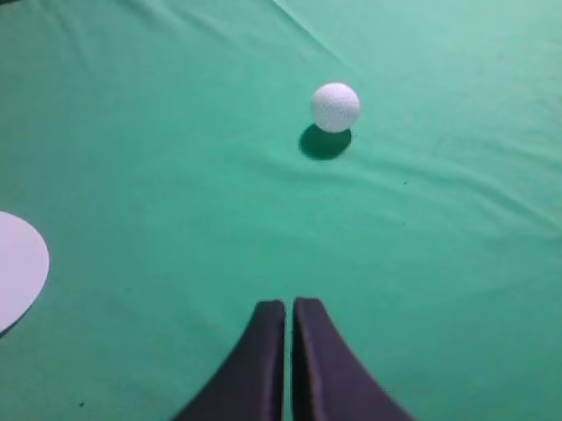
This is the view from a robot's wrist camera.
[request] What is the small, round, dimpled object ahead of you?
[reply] It looks like a white golf ball.
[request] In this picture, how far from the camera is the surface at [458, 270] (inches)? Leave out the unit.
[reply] 13.2
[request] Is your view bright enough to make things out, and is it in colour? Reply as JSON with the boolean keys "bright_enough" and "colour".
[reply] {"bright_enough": true, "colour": true}
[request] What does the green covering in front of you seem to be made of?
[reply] Fabric or cloth
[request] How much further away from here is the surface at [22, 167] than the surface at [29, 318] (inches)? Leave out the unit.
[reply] 3.7
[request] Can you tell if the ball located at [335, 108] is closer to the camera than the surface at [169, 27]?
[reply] yes
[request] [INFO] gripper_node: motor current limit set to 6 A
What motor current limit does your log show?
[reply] 6 A
